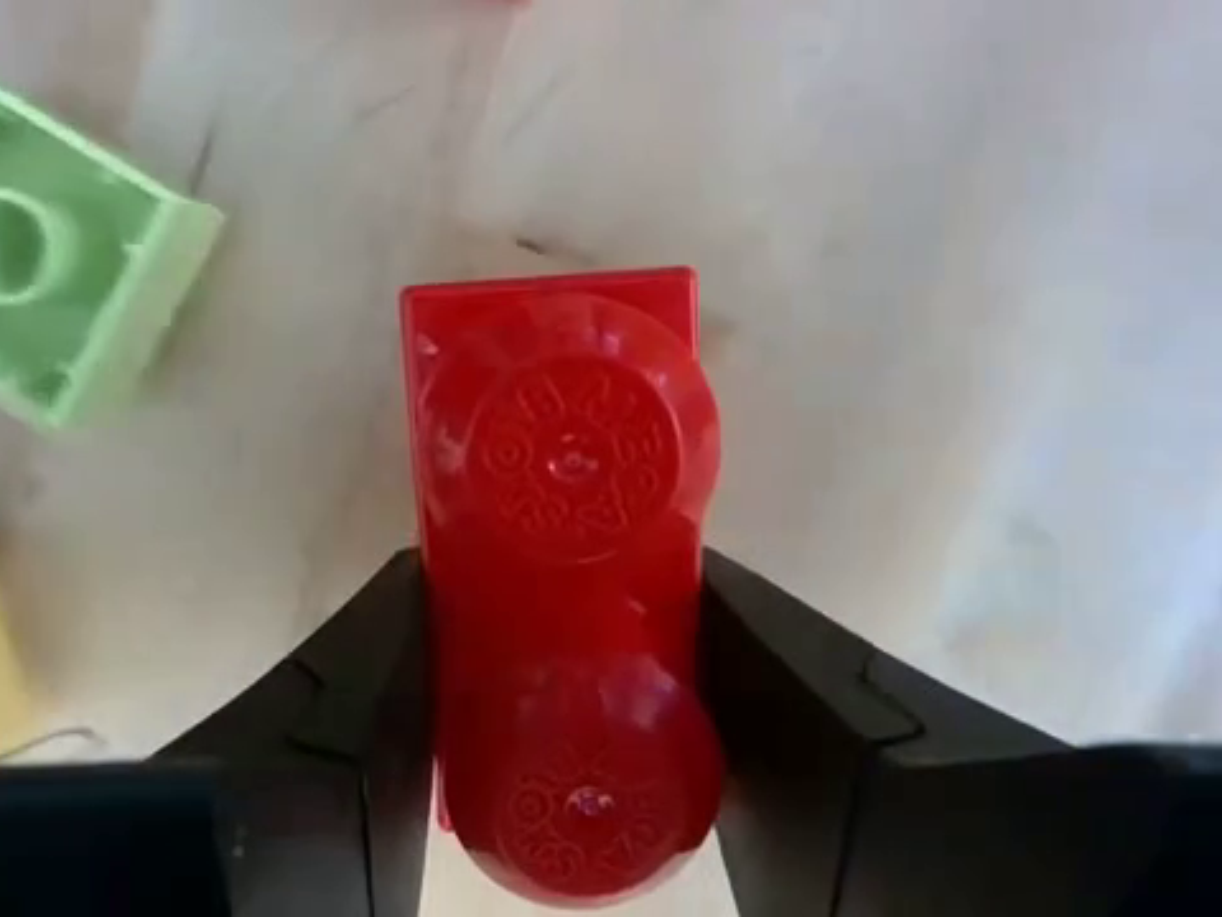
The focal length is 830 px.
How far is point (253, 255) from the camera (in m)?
0.116
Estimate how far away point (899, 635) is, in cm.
12.6
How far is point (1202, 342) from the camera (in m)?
0.119
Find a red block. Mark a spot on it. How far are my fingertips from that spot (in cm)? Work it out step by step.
Where the fingertips would meet: at (572, 595), depth ≈ 10.9 cm
Red block: at (558, 574), depth ≈ 7.4 cm
Forward = object depth − fingertip depth = 7.4 − 10.9 = -3.5 cm
Right of the fingertips ≈ -0.5 cm
Down from the fingertips ≈ -0.8 cm
Straight-line distance = √(forward² + right² + down²) = √((-3.5)² + (-0.5)² + (-0.8)²) = 3.6 cm
